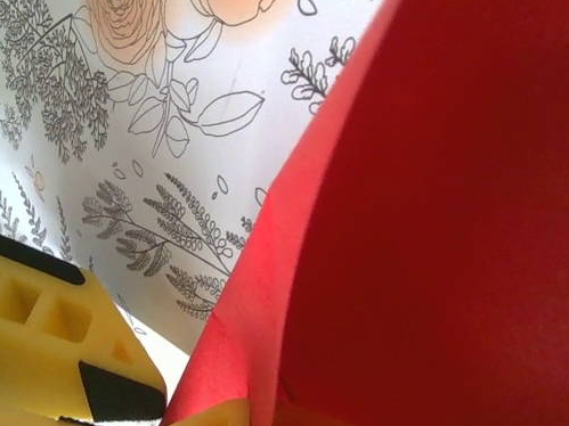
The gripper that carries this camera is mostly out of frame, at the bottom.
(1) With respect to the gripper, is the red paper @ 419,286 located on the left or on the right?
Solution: Right
